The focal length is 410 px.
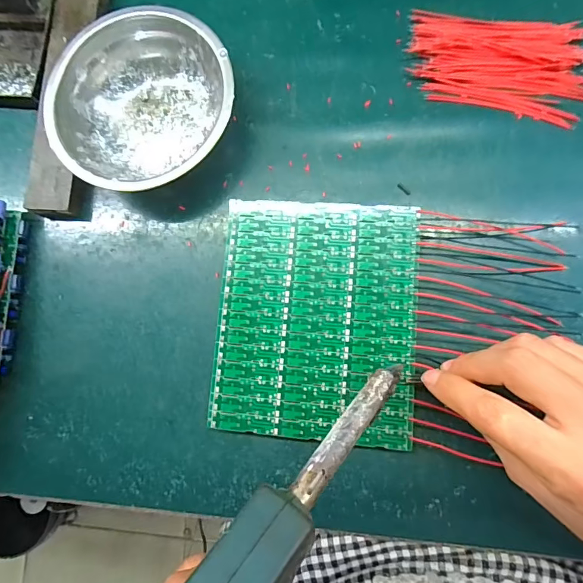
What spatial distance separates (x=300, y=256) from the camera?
26.7 centimetres

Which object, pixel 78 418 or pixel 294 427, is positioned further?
pixel 78 418

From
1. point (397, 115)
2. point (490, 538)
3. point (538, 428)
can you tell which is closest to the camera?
point (538, 428)

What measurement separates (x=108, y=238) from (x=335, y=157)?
0.575 ft

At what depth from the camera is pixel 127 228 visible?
0.294 meters

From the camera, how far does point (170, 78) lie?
30.3cm

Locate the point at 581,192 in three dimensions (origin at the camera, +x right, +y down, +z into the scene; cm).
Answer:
(18.9, -6.5, 26.5)

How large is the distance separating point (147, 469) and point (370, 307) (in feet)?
0.604

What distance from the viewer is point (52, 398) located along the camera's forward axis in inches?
11.37

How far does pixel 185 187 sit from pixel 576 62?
278mm

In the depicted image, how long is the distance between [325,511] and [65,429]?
7.32 inches

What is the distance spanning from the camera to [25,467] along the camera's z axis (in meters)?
0.282

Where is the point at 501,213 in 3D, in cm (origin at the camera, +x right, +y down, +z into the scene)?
(13.9, -5.2, 27.0)

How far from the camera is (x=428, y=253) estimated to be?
0.888 feet

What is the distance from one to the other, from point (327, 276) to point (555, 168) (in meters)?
0.168

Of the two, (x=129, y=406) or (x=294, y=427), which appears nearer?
(x=294, y=427)

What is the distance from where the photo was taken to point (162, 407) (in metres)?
0.280

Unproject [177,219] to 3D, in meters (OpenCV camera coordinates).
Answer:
(-0.083, -0.053, 0.293)

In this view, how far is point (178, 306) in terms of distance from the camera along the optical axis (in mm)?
286

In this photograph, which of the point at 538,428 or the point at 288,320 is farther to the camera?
the point at 288,320

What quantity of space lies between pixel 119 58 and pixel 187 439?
27.7cm

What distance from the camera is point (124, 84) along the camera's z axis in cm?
30.2

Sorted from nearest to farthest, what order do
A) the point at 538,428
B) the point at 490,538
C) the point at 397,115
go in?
the point at 538,428
the point at 490,538
the point at 397,115
